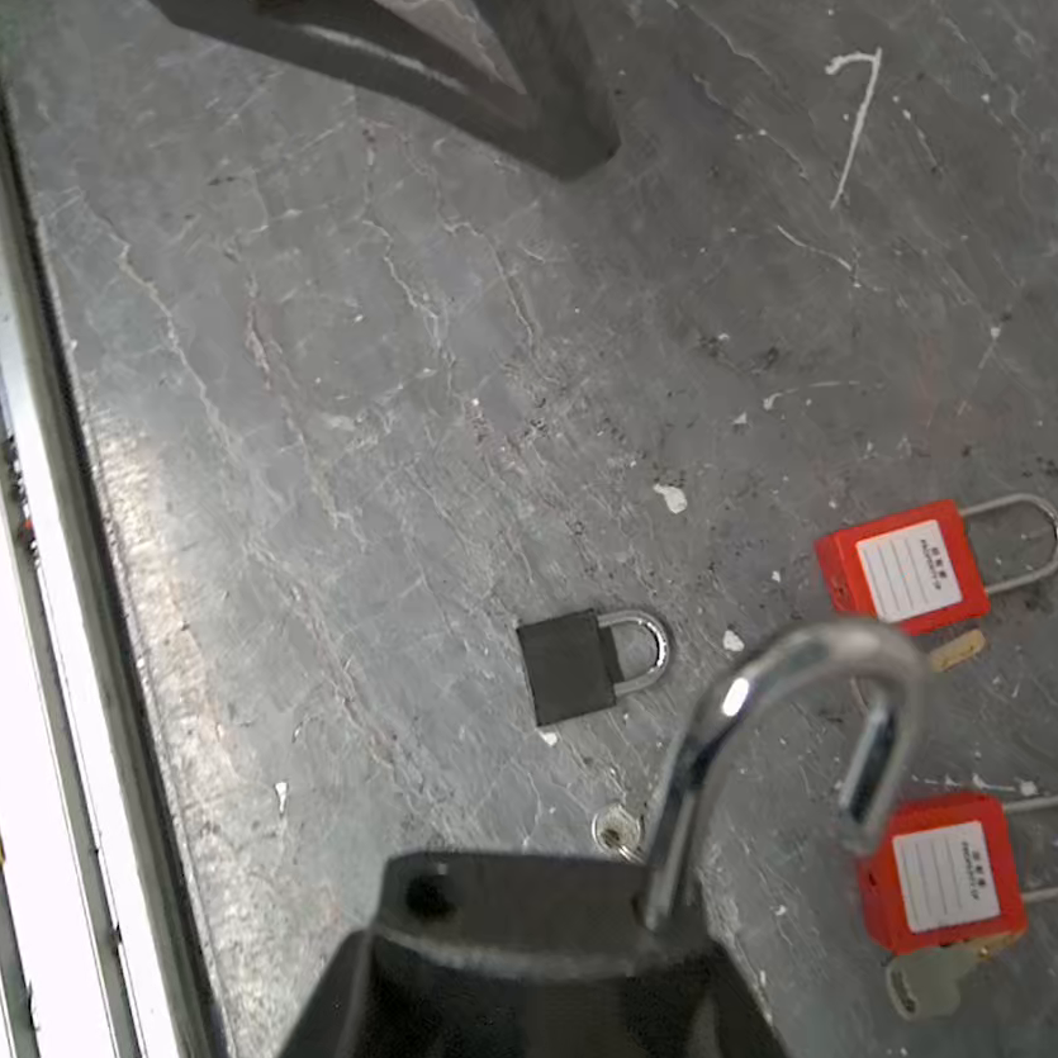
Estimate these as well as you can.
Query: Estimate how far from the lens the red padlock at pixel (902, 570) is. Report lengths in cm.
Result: 29.0
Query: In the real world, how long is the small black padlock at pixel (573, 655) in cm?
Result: 5.3
